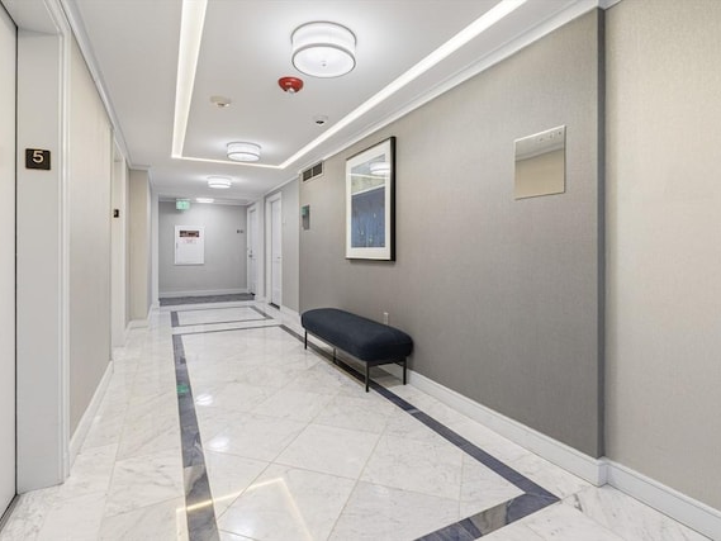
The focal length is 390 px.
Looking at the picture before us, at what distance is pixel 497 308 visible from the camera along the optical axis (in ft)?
8.51

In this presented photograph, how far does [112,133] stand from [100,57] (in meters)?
1.40

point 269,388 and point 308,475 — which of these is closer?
point 308,475

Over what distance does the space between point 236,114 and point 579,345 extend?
11.3 feet

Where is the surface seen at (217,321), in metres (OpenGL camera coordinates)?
(-2.41, -0.85, -6.53)

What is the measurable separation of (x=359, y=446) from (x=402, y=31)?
2537mm

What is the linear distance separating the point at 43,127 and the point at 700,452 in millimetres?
3329

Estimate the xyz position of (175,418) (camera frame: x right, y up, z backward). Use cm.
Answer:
(-132, -105, -276)

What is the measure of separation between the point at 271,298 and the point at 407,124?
19.2 feet

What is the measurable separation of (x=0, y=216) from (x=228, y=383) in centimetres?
225

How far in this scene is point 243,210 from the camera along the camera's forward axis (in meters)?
10.6

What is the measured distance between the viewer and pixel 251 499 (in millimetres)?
1854

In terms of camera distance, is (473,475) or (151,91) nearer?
(473,475)

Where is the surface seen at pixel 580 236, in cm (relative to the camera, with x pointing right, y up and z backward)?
(116, 18, -205)

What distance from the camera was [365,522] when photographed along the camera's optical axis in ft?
5.60

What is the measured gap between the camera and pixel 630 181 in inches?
74.4

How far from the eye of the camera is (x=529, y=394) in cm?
237

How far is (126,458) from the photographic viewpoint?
2.23 metres

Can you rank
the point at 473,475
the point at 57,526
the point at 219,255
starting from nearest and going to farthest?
the point at 57,526 < the point at 473,475 < the point at 219,255

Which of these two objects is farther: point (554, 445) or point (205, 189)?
point (205, 189)

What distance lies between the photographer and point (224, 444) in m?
2.40

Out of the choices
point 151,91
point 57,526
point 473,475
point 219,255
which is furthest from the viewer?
point 219,255

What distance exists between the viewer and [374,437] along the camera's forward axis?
2.50m
